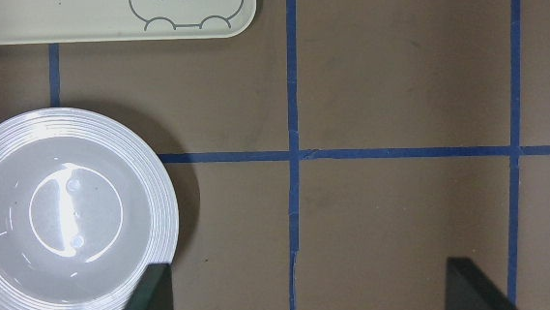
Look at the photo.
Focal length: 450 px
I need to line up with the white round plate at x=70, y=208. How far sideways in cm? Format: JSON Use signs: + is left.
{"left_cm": 22.2}
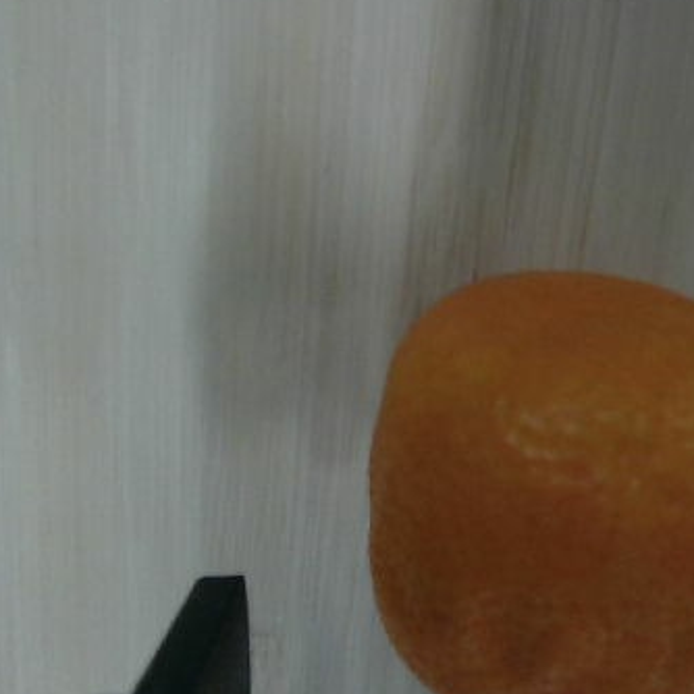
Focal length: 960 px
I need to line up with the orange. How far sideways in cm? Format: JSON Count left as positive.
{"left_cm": -0.5}
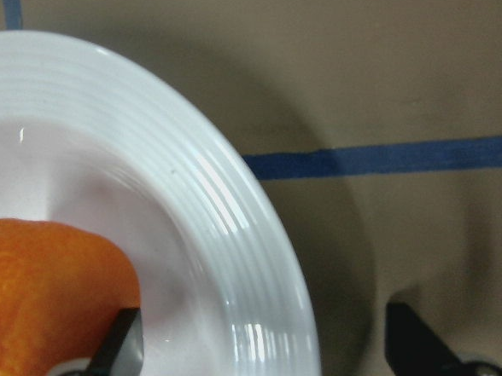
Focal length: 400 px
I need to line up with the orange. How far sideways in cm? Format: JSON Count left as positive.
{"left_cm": 6.8}
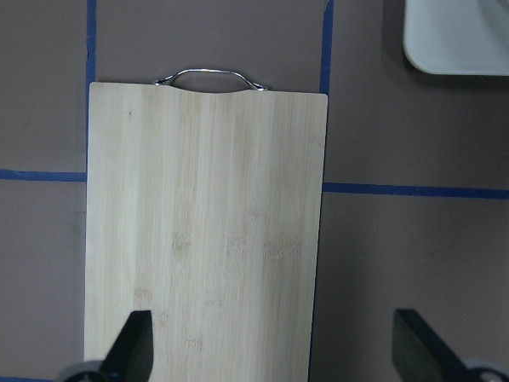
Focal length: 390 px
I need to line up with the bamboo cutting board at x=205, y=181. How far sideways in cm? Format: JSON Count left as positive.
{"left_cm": 4.9}
